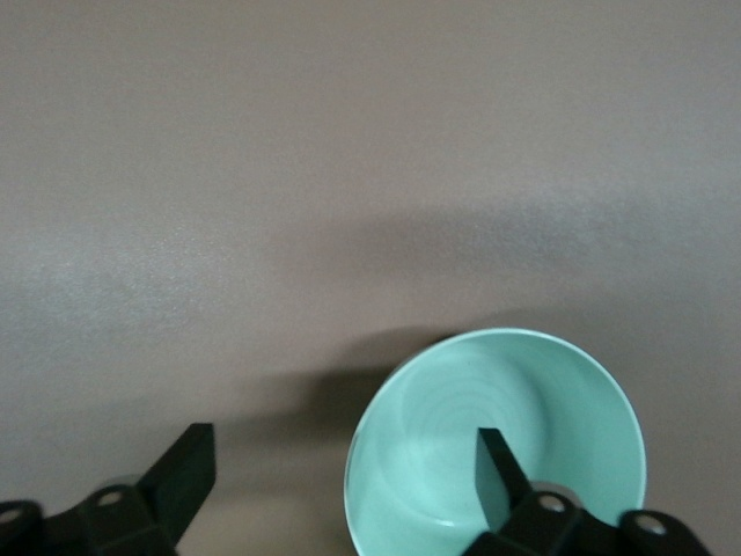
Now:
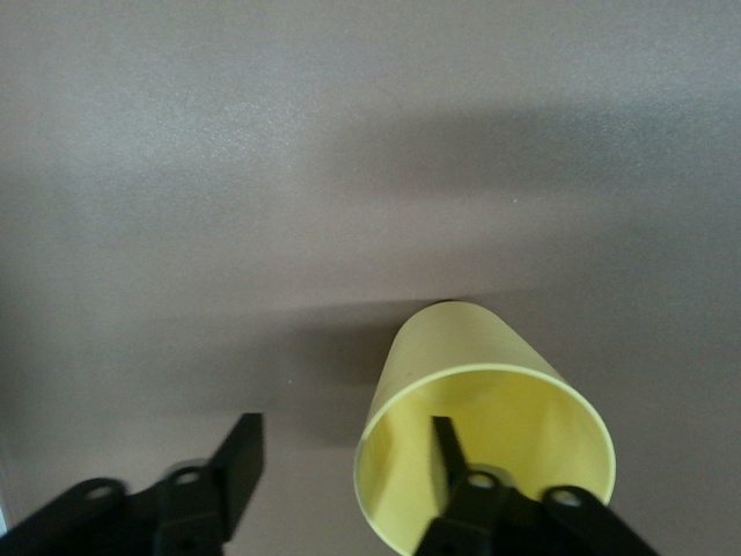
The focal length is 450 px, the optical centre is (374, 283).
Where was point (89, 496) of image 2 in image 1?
on the gripper
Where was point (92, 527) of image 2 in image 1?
on the gripper
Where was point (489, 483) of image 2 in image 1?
on the gripper
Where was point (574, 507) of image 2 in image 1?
on the gripper
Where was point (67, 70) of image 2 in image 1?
out of view
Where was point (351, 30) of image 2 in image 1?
[10, 394]
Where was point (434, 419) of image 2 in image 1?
on the gripper
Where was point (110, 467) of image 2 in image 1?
out of view
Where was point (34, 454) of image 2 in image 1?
out of view
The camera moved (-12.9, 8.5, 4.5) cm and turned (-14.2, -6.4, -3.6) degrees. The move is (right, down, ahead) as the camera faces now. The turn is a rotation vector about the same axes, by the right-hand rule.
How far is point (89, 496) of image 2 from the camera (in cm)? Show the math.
Match in image 1: it moves with the camera, so can't triangulate
Depth ~ 10.3 cm
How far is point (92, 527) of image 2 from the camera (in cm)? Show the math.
Match in image 1: it moves with the camera, so can't triangulate
Depth ~ 9.7 cm
